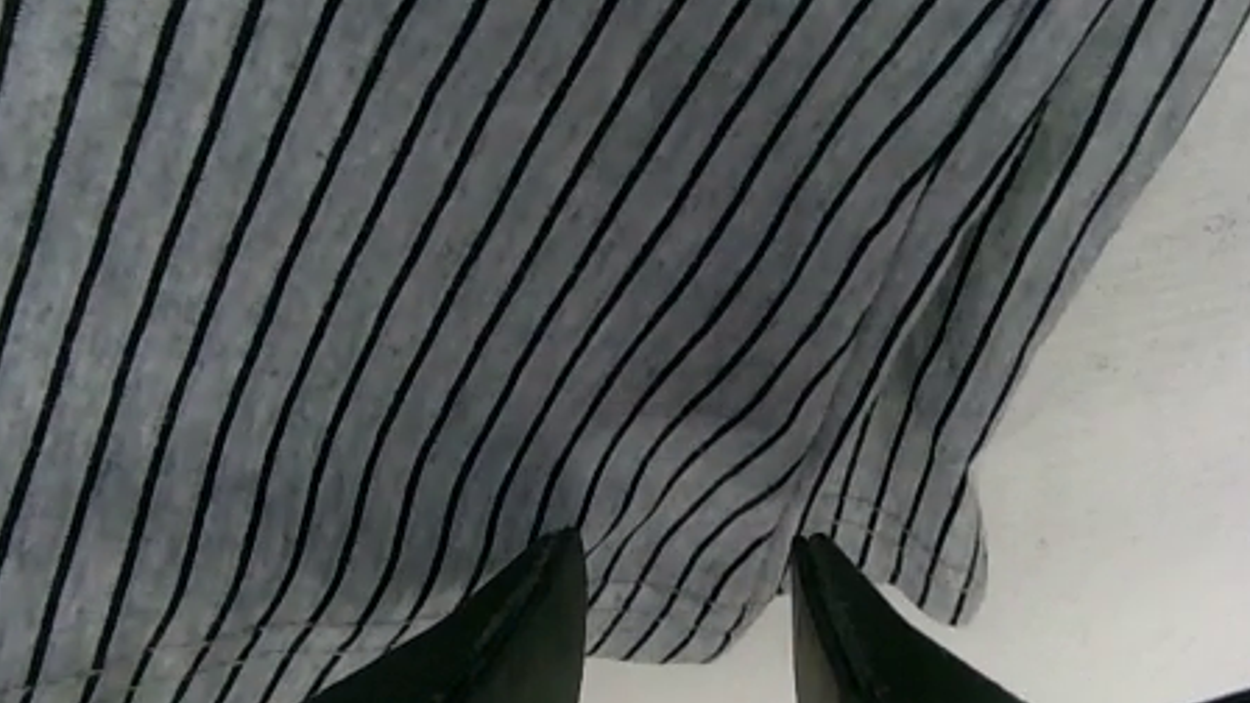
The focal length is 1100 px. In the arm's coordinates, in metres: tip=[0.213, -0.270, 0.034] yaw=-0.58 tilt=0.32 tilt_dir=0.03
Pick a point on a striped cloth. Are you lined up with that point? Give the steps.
Striped cloth: at (394, 160)
Spot straight below the gripper: (672, 493)
Gap right in the image ≈ -0.028 m
Gap up in the image ≈ 0.054 m
Image right, in the arm's axes = (cos(yaw), sin(yaw)) = (cos(-0.58), sin(-0.58)) = (0.836, -0.548)
Image up, in the arm's axes = (-sin(yaw), cos(yaw)) = (0.548, 0.836)
Move = gap right × image right + gap up × image up = -0.028 × (0.836, -0.548) + 0.054 × (0.548, 0.836) = (0.006, 0.060) m
New position = tip + move = (0.213, -0.270) + (0.006, 0.060) = (0.219, -0.210) m
Distance to move = √(0.006² + 0.060²) = 0.060 m
Lined up (within 0.02 m)? 0.060 ≥ 0.02, so no
